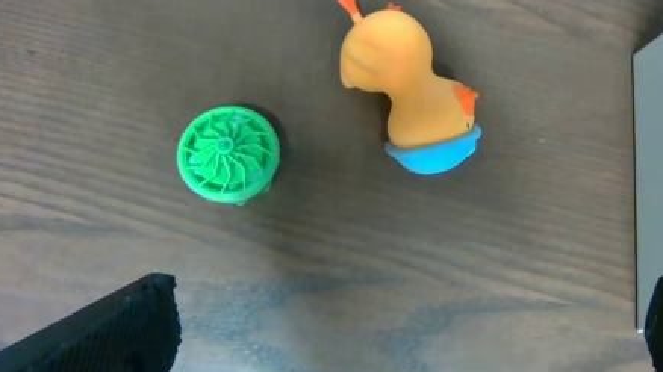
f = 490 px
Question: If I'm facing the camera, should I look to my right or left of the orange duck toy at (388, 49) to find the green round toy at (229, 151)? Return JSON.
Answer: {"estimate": "right"}

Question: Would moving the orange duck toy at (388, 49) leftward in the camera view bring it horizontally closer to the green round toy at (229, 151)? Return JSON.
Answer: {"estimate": "yes"}

